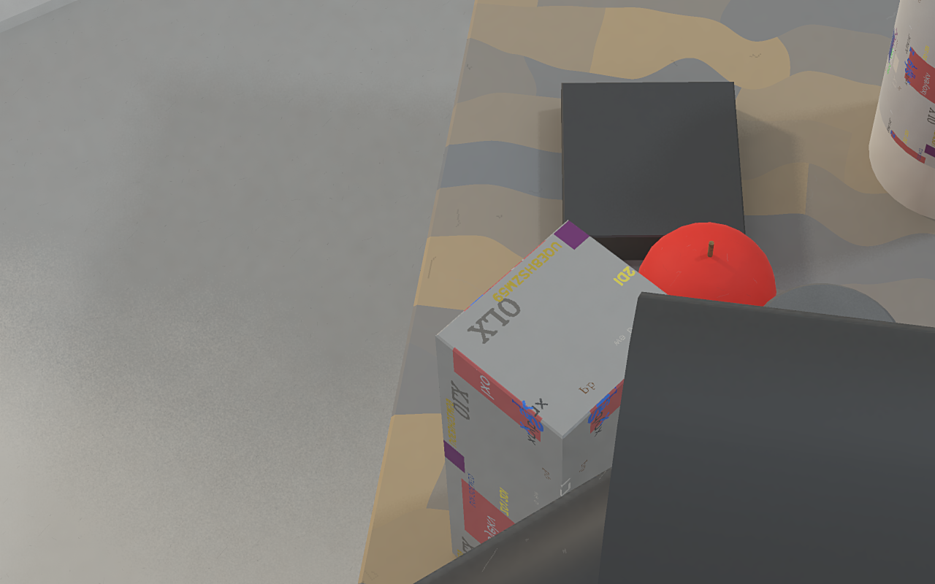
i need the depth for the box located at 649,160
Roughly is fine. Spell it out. forty-one inches
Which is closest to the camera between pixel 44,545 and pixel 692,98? pixel 692,98
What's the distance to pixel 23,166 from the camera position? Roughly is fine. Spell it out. seventy-nine inches
